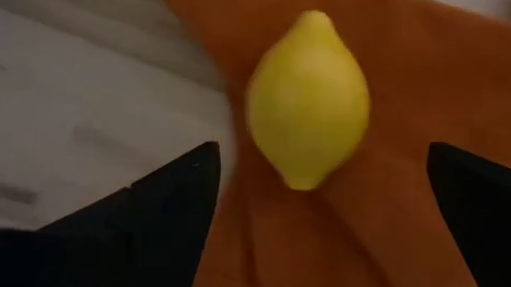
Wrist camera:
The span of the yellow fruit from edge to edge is 0.046 m.
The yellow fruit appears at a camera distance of 0.114 m.
